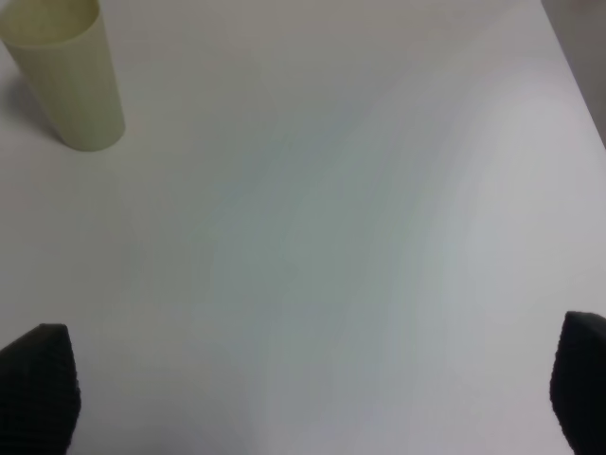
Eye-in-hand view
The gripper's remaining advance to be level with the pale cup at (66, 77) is 31 cm.
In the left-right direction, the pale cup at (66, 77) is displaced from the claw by 15 cm left.
